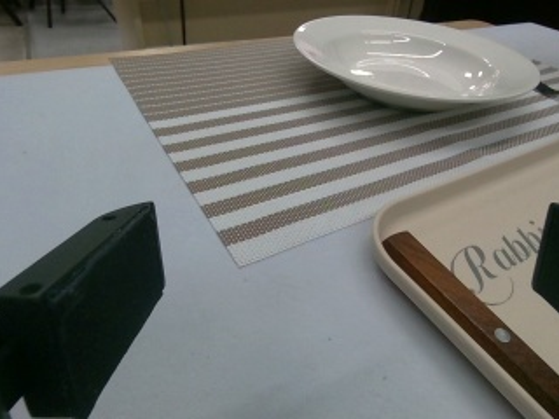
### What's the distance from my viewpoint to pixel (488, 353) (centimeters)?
13.5 cm

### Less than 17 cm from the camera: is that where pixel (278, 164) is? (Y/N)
N

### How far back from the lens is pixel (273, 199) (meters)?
0.215 m

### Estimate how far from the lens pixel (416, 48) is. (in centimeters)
39.0 cm

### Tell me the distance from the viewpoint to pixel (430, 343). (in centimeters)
14.9 cm

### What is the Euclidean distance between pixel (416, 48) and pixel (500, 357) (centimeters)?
34.9 cm

